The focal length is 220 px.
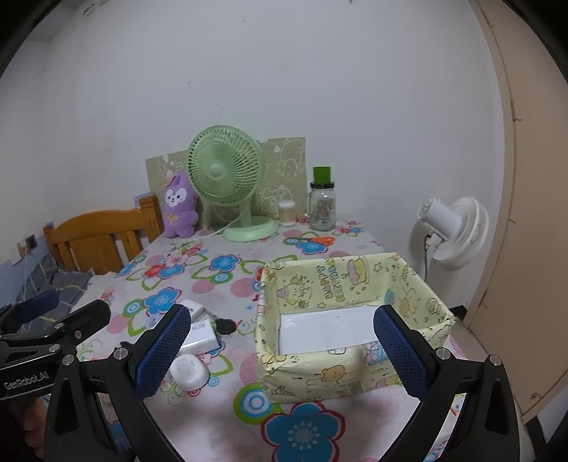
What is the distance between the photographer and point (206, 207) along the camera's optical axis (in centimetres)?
75.4

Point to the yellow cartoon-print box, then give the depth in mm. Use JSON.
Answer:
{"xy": [351, 284], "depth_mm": 302}

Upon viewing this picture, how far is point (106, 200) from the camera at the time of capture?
28.33 inches

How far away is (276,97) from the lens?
605 millimetres

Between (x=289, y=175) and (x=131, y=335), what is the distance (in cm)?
64.5

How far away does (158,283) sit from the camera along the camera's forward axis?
43.3 centimetres

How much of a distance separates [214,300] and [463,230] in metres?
0.76

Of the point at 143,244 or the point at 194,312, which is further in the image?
the point at 143,244

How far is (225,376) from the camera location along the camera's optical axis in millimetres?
232

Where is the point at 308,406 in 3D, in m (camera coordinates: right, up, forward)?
(0.028, -0.179, 0.190)

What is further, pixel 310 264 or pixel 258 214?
pixel 258 214

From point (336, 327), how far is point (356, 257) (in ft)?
0.34

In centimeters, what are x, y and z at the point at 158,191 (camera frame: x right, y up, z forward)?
(-47.4, 19.7, 72.4)

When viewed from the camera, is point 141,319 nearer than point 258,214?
Yes

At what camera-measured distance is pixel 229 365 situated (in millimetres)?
249

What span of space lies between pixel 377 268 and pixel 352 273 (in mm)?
40

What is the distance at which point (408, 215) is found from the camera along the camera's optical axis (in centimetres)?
77.0

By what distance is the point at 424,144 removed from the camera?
65.3cm

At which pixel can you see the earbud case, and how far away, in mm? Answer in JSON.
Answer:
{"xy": [188, 371], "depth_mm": 216}
